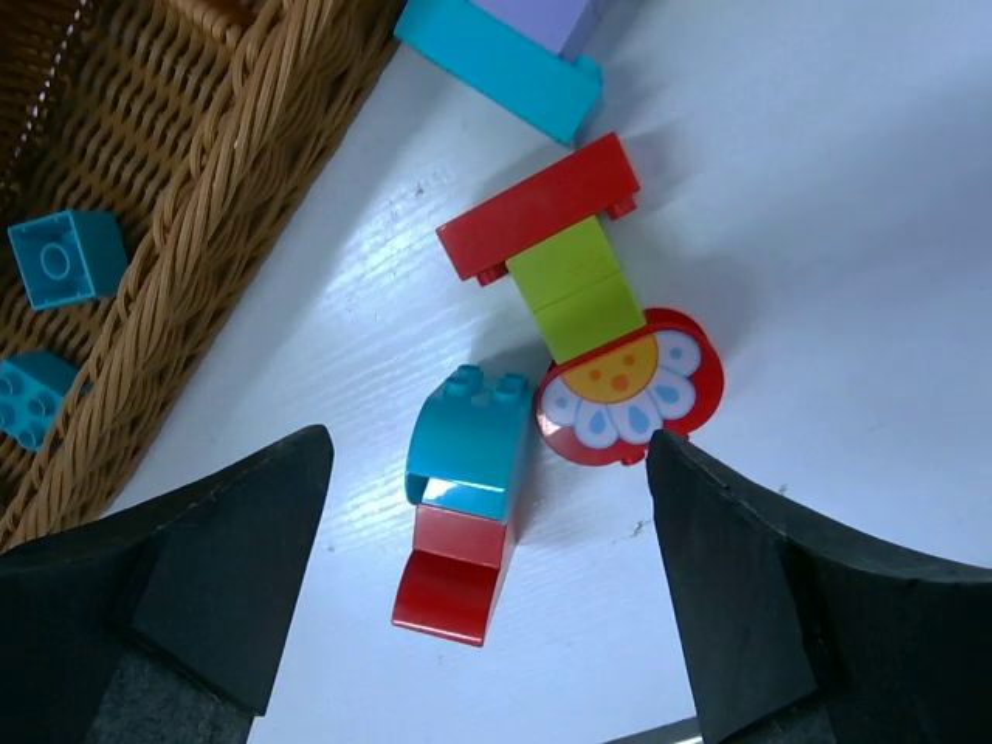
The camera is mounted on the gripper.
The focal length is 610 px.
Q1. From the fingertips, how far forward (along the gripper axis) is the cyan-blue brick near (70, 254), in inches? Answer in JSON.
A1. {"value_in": 3.7}

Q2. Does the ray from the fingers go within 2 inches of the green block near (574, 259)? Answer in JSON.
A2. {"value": true}

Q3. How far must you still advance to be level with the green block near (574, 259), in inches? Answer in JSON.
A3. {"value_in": 2.7}

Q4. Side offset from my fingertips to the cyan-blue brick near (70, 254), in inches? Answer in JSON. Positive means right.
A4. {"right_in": -6.3}

